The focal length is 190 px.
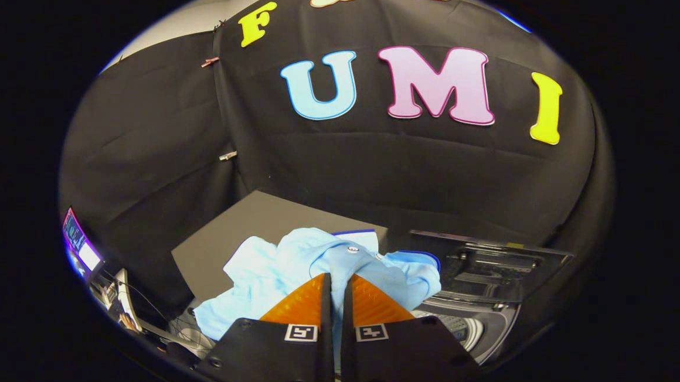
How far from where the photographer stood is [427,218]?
0.791m

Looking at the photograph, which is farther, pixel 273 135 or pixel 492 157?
pixel 273 135

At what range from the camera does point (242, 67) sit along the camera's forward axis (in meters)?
0.664

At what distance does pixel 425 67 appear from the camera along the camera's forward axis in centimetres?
43.5

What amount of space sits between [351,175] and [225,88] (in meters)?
0.926

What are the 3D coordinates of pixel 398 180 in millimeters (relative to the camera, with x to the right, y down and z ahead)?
(241, -48, 749)

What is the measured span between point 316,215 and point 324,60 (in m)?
0.648

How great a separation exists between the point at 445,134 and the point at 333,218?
1.686 ft

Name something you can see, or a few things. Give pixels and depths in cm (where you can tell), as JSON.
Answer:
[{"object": "dark flat bench", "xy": [241, 228], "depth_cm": 36.9}, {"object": "washing machine", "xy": [481, 328]}, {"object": "light blue shirt", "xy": [289, 263]}, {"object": "lit screen", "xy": [78, 240]}]

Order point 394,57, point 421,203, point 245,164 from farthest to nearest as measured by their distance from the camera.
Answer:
1. point 245,164
2. point 421,203
3. point 394,57

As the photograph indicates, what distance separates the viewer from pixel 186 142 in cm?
73.5

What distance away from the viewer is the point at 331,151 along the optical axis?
31.48 inches

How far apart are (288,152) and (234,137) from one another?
0.381m

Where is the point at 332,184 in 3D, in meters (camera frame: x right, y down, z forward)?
(-0.038, -0.034, 0.913)

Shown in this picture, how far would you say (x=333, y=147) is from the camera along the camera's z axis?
785 mm

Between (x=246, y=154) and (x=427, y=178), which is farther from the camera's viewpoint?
(x=246, y=154)

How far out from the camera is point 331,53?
0.517 meters

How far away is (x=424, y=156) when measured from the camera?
2.099 feet
